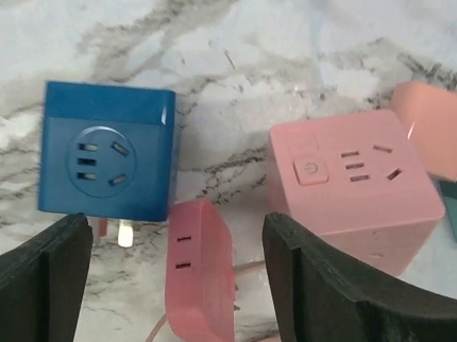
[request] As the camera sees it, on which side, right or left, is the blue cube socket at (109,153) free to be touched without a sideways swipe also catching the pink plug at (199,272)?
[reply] left
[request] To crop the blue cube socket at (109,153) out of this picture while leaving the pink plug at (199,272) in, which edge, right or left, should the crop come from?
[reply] left
